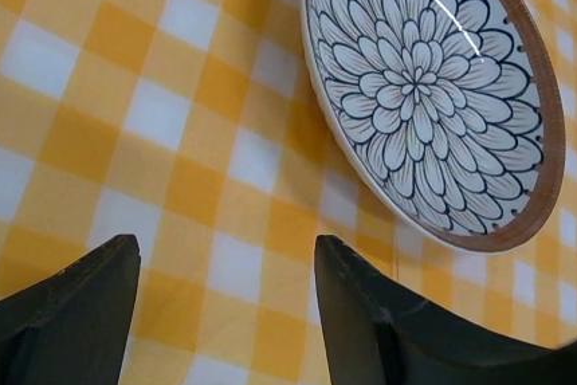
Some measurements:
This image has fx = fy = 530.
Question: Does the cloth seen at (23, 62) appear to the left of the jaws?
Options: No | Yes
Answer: Yes

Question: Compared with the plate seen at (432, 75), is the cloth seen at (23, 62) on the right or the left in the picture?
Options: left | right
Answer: left

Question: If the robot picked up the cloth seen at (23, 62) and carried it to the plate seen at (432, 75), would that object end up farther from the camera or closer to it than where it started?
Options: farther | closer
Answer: farther

